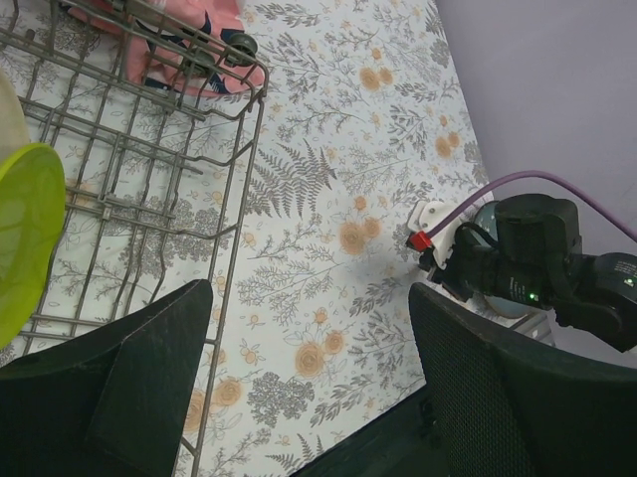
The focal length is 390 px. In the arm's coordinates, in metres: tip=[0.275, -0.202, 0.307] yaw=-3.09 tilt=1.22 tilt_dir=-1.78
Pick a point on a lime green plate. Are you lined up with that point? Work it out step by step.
Lime green plate: pixel (32, 173)
Going straight down, the gripper lands at: (143, 322)
Gap right in the picture ≈ -0.105 m
Gap up in the picture ≈ 0.103 m
Picture right, in the arm's axes = (cos(yaw), sin(yaw)) = (cos(-3.09), sin(-3.09)) = (-0.999, -0.052)
Picture up, in the arm's axes = (-sin(yaw), cos(yaw)) = (0.052, -0.999)
Move = gap right × picture right + gap up × picture up = -0.105 × (-0.999, -0.052) + 0.103 × (0.052, -0.999) = (0.110, -0.097) m
New position = tip + move = (0.275, -0.202) + (0.110, -0.097) = (0.385, -0.299) m
Distance to move = √(0.110² + (-0.097)²) = 0.147 m
Lined up (within 0.02 m)? 0.147 ≥ 0.02, so no
